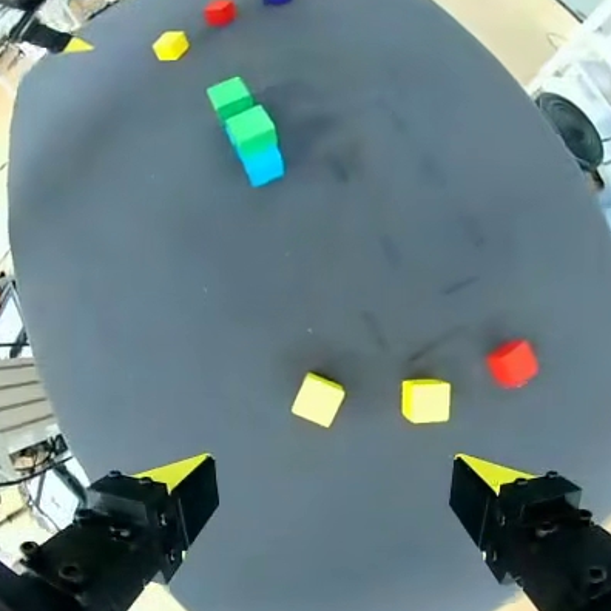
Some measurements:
**If you rotated the image a full 360 degrees, which side of the yellow cube seen at (321, 395) would the red cube seen at (513, 363) be on, left or right?**
right

**For a viewer looking at a mirror reflection of this photo, which item sits on the right-hand side, the red cube seen at (513, 363) or the green cube seen at (252, 133)?**
the green cube

**If the photo were read like a map with north at the top, which of the green cube seen at (252, 133) or the yellow cube seen at (321, 395) would be further north?**
the green cube

